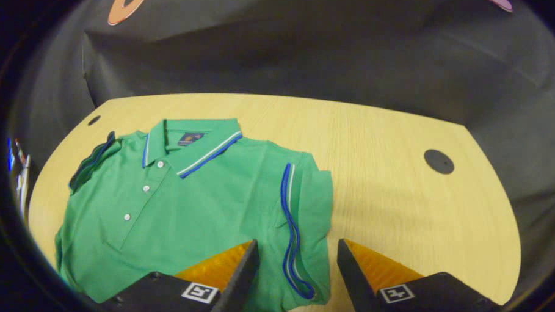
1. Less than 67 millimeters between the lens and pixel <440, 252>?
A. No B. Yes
A
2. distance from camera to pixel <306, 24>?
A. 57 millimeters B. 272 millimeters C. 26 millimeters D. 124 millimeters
B
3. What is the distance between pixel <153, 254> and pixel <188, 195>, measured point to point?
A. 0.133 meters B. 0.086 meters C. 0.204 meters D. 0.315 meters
B
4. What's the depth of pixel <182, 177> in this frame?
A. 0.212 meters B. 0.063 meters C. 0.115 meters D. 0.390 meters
A
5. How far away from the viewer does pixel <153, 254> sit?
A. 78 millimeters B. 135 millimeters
B
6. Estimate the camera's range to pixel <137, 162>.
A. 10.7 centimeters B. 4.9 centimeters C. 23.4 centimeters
C
